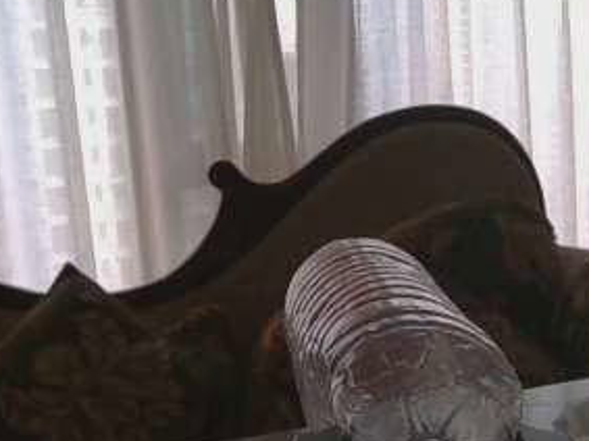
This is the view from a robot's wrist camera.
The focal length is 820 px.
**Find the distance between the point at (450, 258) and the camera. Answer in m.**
1.65 m

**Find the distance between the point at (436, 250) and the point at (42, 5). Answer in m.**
1.28 m

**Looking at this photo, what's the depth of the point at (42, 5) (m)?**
2.25 m

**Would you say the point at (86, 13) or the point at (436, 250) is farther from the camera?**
The point at (86, 13)

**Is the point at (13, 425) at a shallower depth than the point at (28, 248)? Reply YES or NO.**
YES

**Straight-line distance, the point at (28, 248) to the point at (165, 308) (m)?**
0.72 m

